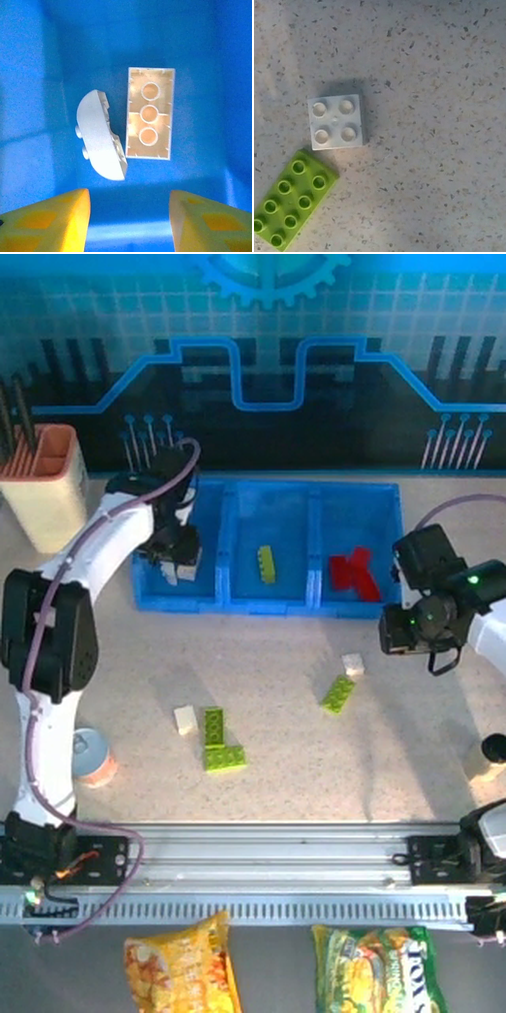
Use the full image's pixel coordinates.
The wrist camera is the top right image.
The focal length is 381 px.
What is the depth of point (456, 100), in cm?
24.1
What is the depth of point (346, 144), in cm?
22.8
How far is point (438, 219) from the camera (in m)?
0.25
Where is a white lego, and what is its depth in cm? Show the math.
Position in the image: (338, 121)
Edges: (334, 96), (338, 148)
Apparent size = sqrt((338 - 334)^2 + (148 - 96)^2) = 52 px
True size ≈ 3.1 cm
Distance = focal length * true size / apparent size = 381 * 3.1 / 52 = 22.7 cm
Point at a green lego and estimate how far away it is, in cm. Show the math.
Position in the image: (292, 199)
Edges: (264, 239), (320, 160)
Apparent size = sqrt((320 - 264)^2 + (239 - 160)^2) = 97 px
True size ≈ 6.4 cm
Distance = focal length * true size / apparent size = 381 * 6.4 / 97 = 25.1 cm
